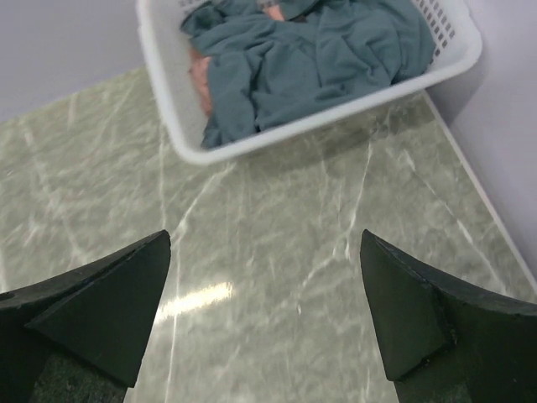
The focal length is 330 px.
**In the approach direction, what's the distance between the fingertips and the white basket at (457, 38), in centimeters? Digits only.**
28.7

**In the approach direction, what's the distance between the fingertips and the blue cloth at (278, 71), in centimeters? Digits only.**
29.6

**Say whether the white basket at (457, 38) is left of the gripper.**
No.

